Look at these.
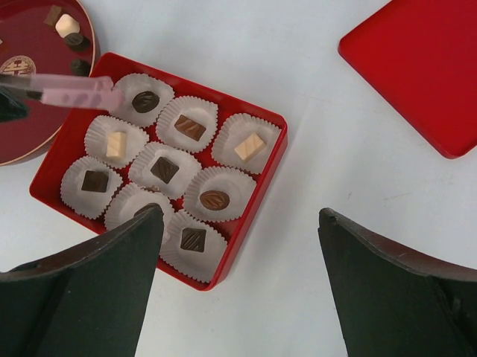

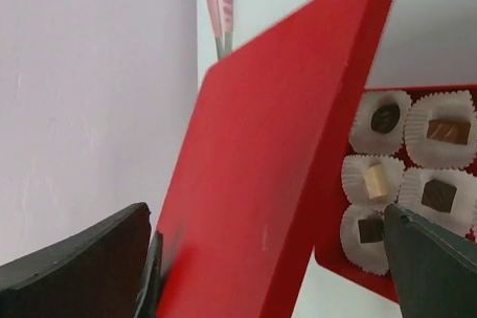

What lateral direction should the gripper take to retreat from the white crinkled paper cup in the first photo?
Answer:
right
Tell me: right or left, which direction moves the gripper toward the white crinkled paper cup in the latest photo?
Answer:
right
